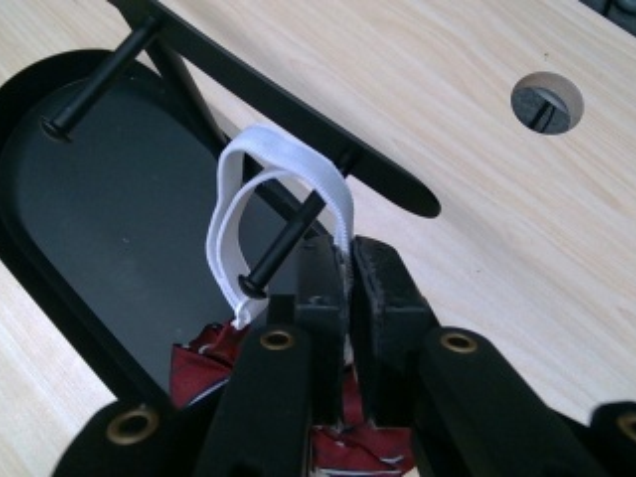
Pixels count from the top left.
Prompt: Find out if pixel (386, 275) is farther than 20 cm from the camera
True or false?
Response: False.

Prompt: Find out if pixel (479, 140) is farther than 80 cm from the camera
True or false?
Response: False.

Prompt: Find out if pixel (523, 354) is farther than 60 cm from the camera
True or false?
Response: False.

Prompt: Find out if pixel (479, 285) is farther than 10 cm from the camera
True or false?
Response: True.

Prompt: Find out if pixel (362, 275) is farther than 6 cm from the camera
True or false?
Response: True.

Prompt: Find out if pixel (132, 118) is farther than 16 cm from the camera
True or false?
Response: True.

